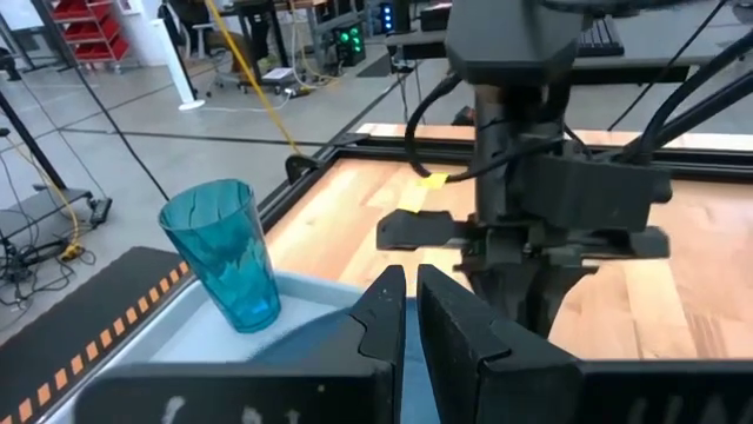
Query: With col = int(2 * x / width), which index would the cup get, column 1 or column 0?
Result: column 0
Query: If you had to point to where the cup isn't, would you point right or left of centre?
Result: right
